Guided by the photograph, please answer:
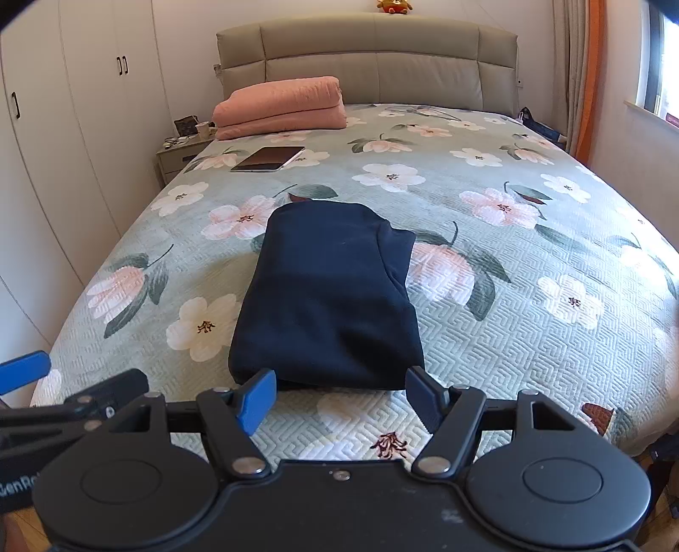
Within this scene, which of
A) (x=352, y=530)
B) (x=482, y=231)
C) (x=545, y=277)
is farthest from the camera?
(x=482, y=231)

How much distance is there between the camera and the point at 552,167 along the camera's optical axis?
0.971 m

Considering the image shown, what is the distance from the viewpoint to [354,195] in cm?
74.9

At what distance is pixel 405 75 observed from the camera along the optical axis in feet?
4.989

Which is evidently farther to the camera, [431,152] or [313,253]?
[431,152]

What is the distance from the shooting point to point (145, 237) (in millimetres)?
678

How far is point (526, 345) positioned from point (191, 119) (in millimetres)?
2240

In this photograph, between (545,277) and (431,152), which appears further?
(431,152)

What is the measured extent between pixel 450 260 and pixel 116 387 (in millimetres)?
538

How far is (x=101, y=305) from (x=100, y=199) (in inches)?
46.96

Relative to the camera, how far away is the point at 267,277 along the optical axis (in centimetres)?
39.9

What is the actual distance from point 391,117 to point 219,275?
130.0 centimetres

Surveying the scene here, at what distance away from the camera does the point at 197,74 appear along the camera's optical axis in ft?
5.281

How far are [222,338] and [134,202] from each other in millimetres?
1660

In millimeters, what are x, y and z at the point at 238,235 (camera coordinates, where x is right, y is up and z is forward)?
(-226, 127, 642)

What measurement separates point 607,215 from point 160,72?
2628 millimetres

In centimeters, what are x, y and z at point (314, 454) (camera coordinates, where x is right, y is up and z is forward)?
(-3.3, -17.7, 31.8)

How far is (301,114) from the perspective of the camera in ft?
4.042

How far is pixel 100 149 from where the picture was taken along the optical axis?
1165 mm

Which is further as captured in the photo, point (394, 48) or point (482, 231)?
point (394, 48)

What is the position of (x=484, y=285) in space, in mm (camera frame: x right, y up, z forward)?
(238, 16, 500)

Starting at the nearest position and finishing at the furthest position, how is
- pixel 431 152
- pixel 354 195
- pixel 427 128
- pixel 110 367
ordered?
pixel 110 367, pixel 354 195, pixel 431 152, pixel 427 128

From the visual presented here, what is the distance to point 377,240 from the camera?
1.556ft
